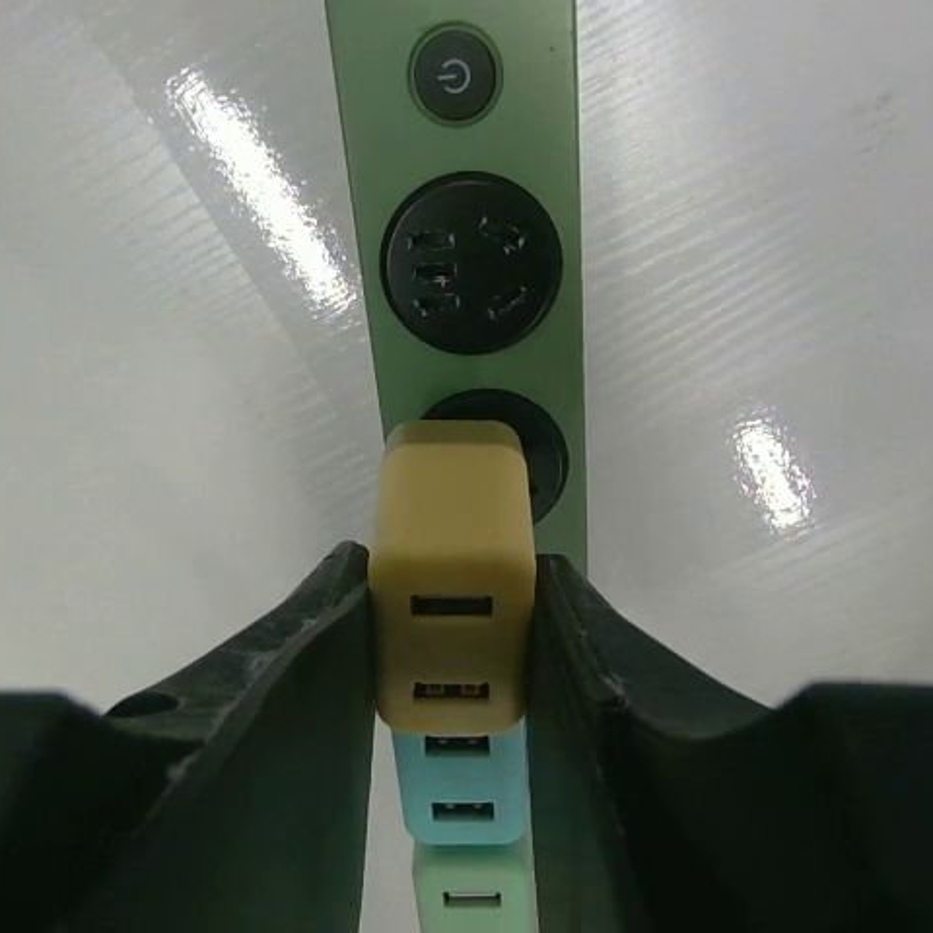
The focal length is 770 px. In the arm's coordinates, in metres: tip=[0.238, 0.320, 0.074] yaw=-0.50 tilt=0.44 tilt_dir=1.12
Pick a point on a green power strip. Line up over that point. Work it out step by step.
Green power strip: at (457, 88)
Where the gripper would land: (454, 556)
Offset right in the image ≈ 0.000 m
Offset up in the image ≈ 0.083 m
Image right, in the arm's axes = (cos(yaw), sin(yaw)) = (cos(-0.50), sin(-0.50)) = (0.878, -0.479)
Image up, in the arm's axes = (-sin(yaw), cos(yaw)) = (0.479, 0.878)
Move = offset right × image right + offset up × image up = 0.000 × (0.878, -0.479) + 0.083 × (0.479, 0.878) = (0.040, 0.073) m
Goal = tip + move = (0.238, 0.320) + (0.040, 0.073) = (0.278, 0.393) m
Distance to move = √(0.040² + 0.073²) = 0.083 m
Lined up to begin with (within 0.02 m)? 0.083 ≥ 0.02, so no
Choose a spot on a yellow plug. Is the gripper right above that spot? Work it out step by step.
Yellow plug: at (453, 564)
Where the gripper would land: (454, 556)
Offset right in the image ≈ 0.001 m
Offset up in the image ≈ 0.014 m
Image right, in the arm's axes = (cos(yaw), sin(yaw)) = (cos(-0.50), sin(-0.50)) = (0.878, -0.479)
Image up, in the arm's axes = (-sin(yaw), cos(yaw)) = (0.479, 0.878)
Move = offset right × image right + offset up × image up = 0.001 × (0.878, -0.479) + 0.014 × (0.479, 0.878) = (0.008, 0.012) m
Goal = tip + move = (0.238, 0.320) + (0.008, 0.012) = (0.246, 0.332) m
Distance to move = √(0.008² + 0.012²) = 0.014 m
Lined up (within 0.02 m)? 0.014 < 0.02, so yes
